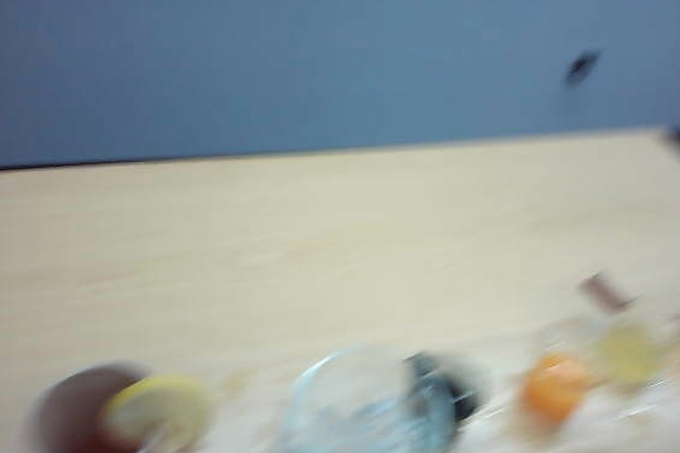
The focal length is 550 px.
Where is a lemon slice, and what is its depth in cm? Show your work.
Pixel: (168, 405)
Edge pixels: (112, 397), (208, 423)
Size in pixels = sqrt((208 - 112)**2 + (423 - 397)**2) = 99 px
Real size ~ 5.7 cm
Depth = focal length * real size / size in pixels = 550 * 5.7 / 99 = 31.7 cm
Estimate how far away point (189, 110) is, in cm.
177.6
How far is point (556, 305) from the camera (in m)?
0.59
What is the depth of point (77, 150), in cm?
175.1
